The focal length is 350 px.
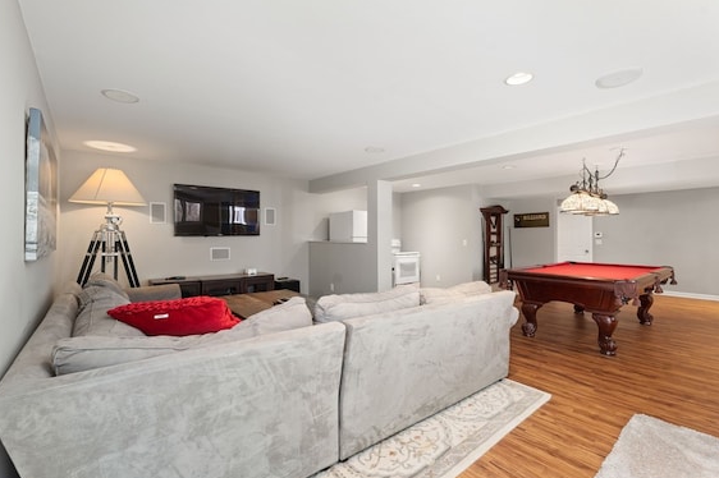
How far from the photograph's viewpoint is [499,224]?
7292 mm

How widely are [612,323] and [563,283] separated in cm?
57

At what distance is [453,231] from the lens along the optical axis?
7.07 m

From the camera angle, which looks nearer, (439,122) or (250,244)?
(439,122)

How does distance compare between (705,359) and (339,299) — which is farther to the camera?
(705,359)

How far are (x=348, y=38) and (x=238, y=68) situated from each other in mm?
759

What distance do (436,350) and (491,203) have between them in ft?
19.4

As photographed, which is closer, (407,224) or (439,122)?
(439,122)

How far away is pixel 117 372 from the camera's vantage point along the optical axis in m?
1.20

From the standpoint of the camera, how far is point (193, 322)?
1.90m

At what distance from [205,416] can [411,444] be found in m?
1.21

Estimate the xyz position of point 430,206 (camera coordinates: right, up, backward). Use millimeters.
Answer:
(1520, 702, -7490)

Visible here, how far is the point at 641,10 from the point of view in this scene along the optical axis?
160 centimetres

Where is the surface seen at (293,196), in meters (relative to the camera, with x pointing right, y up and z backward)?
(-1.15, 0.74, -5.98)

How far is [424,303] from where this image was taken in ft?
7.91

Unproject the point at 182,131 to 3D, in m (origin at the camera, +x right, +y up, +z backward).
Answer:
(-1.72, 1.05, -3.32)

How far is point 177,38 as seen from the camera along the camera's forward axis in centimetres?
179

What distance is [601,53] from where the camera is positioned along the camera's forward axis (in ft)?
6.44

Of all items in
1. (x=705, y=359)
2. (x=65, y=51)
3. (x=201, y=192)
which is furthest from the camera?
(x=201, y=192)

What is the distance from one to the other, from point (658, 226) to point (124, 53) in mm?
8785

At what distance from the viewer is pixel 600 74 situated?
87.2 inches

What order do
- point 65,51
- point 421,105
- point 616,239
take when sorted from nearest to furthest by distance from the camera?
point 65,51, point 421,105, point 616,239

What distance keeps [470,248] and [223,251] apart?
14.8 feet
